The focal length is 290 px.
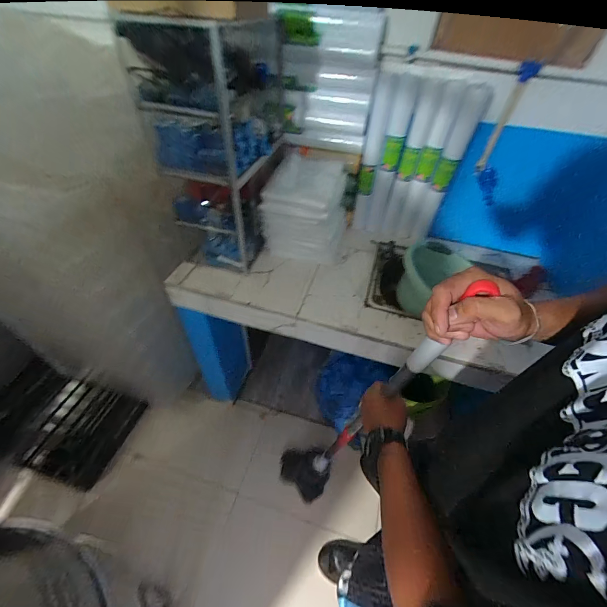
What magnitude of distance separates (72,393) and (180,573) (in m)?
0.911

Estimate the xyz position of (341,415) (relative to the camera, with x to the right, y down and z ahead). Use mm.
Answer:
(162, 476, 1234)

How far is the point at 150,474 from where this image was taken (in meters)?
1.174

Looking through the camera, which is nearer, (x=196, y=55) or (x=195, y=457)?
(x=196, y=55)

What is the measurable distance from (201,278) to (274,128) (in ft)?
1.618

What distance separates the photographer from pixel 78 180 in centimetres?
74.1

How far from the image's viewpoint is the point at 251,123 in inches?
28.77

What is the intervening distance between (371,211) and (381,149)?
0.681 ft

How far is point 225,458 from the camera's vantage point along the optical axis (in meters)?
1.275

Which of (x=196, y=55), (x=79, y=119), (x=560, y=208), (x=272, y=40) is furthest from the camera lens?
(x=560, y=208)

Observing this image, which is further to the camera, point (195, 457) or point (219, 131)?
point (195, 457)

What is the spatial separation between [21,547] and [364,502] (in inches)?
40.90

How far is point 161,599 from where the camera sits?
0.928m

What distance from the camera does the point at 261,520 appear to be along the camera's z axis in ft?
3.752

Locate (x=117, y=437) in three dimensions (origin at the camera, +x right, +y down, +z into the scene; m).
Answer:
(-0.798, 0.576, 1.243)

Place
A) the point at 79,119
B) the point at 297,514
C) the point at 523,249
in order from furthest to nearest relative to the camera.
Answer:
the point at 297,514 > the point at 523,249 > the point at 79,119

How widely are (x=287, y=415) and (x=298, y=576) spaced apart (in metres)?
0.570

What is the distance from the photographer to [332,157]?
3.079 feet

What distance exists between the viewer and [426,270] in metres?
1.007

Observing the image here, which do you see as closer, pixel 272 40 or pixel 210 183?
pixel 272 40

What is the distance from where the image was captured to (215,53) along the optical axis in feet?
1.766

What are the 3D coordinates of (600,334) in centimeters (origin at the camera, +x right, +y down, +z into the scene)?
(26.4, 2.8, 25.8)

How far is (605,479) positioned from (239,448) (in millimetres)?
1352
